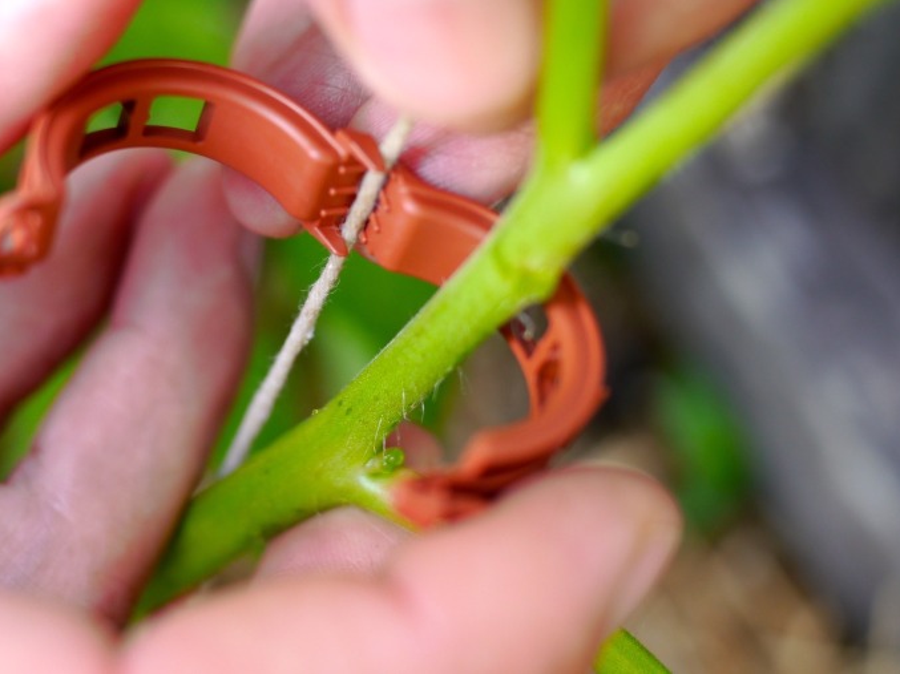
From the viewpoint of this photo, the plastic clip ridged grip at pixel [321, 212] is 13.6cm away.
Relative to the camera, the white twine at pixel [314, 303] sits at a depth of 14.0cm.
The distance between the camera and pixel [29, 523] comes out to 15.8cm.
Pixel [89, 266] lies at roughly 17.6cm from the camera.
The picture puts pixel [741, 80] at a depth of 11.1cm.
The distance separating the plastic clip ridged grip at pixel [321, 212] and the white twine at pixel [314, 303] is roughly 0.8cm.
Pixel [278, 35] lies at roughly 16.1cm from the camera.
